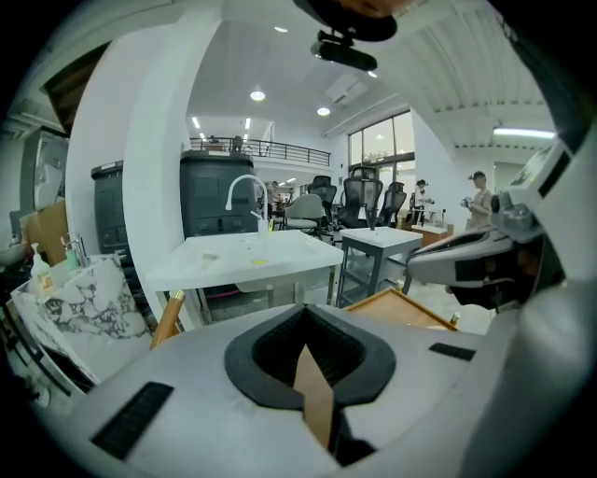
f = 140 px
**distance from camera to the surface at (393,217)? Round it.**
roughly 2.1 m

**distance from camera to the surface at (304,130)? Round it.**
roughly 5.4 m

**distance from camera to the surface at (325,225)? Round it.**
roughly 2.3 m

